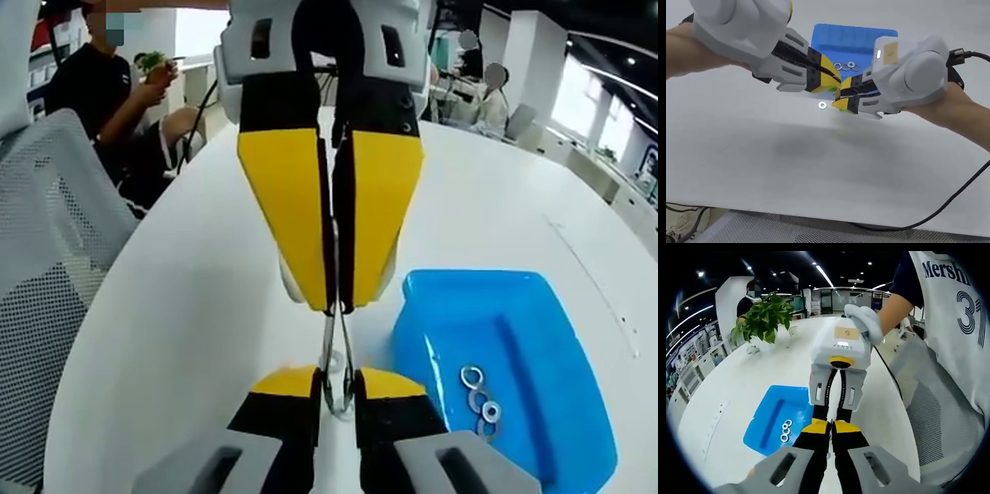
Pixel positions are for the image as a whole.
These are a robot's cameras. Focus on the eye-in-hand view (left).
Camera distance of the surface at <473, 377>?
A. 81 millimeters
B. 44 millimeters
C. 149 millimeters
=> C.
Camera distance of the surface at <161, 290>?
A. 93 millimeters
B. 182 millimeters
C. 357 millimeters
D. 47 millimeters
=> B.
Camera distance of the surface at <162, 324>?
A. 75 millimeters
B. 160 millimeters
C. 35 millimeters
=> B.
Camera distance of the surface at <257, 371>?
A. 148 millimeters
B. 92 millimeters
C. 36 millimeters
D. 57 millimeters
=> A.
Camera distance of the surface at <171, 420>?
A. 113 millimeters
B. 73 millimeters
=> A.
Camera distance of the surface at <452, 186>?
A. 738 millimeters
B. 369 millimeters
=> B.
